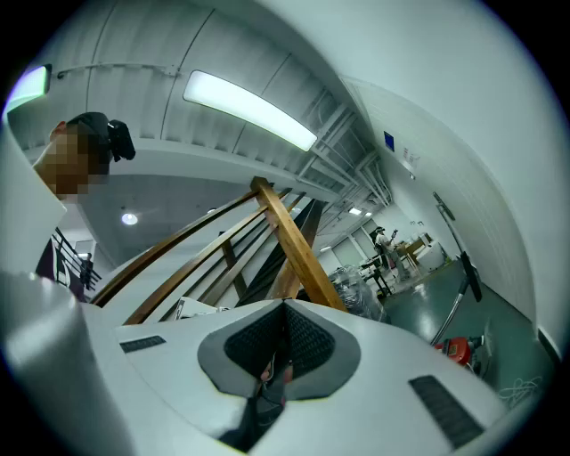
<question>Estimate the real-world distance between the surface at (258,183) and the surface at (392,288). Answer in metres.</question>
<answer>~3.83 meters</answer>
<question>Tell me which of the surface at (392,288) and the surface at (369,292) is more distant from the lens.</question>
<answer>the surface at (392,288)</answer>
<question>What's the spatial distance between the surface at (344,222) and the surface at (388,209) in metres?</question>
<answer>~1.86 meters</answer>
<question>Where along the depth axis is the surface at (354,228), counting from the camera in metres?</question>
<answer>~4.86 meters</answer>
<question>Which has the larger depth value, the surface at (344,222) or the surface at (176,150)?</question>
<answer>the surface at (344,222)</answer>
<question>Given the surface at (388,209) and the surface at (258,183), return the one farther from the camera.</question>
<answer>the surface at (388,209)</answer>
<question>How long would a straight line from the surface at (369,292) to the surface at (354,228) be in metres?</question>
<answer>~3.88 meters</answer>
